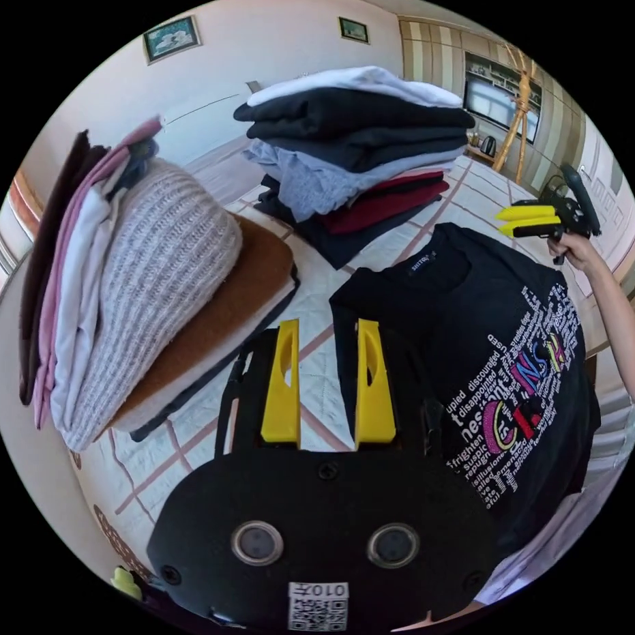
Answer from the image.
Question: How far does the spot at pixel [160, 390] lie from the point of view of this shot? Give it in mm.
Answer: 156 mm

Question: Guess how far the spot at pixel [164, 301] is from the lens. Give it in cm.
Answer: 11.1 cm

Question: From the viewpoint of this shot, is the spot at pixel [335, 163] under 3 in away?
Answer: no

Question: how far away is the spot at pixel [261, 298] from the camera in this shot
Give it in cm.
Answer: 20.5 cm

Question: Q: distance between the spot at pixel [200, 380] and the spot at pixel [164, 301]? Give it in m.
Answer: 0.141 m

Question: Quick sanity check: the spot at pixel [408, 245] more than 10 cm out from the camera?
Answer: yes

